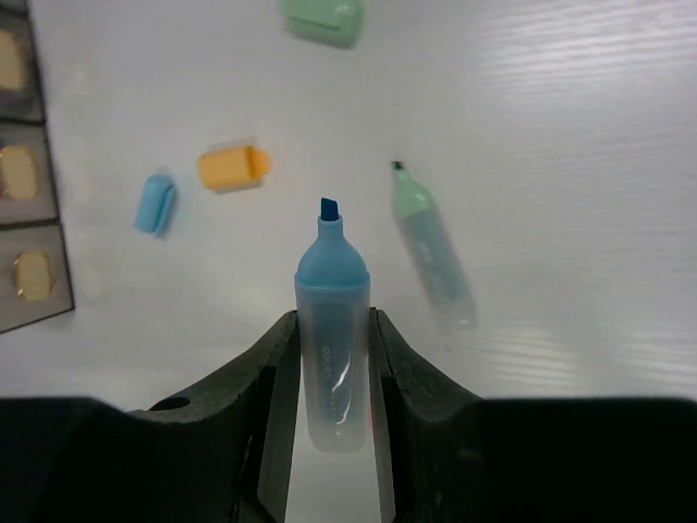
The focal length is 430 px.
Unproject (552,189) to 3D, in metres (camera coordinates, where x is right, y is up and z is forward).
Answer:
(0.106, 0.040, 0.225)

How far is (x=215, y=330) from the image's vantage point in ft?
1.061

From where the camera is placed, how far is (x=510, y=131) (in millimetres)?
227

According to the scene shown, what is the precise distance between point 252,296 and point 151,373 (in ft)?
0.419

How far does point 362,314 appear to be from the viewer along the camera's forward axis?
0.136m

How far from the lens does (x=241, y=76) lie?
0.907 ft

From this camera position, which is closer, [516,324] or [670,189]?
[670,189]

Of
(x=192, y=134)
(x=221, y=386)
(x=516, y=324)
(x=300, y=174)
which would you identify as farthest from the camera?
(x=192, y=134)

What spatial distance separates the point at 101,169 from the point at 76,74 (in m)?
0.073

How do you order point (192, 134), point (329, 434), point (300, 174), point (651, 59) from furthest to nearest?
point (192, 134)
point (300, 174)
point (651, 59)
point (329, 434)

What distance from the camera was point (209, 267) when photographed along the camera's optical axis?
31.4 centimetres

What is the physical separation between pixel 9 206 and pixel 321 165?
246mm

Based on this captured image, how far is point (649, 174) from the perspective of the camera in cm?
20.9

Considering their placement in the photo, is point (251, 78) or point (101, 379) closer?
point (251, 78)

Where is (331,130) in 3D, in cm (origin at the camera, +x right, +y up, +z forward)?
(-1.2, 8.2, 26.2)

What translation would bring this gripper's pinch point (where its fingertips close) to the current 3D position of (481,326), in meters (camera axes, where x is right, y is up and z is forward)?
(0.082, -0.017, 0.103)

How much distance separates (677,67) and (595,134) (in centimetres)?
4.3

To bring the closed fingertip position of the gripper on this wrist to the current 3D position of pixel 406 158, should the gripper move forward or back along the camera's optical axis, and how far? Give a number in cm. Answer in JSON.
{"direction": "forward", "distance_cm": 10.0}

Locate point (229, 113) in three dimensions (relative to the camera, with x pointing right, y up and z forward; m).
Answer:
(-0.081, 0.100, 0.285)

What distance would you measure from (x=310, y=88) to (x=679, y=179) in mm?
202

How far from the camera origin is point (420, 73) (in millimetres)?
238

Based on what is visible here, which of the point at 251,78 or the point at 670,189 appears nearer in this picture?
the point at 670,189

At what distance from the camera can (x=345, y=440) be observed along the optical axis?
0.159 m

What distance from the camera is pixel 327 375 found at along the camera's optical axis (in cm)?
14.3

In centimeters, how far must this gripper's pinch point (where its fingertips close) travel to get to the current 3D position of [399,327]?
12.8

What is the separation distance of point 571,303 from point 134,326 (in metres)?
0.323

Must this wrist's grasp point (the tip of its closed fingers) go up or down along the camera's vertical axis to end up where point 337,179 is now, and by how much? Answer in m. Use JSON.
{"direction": "up", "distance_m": 0.072}
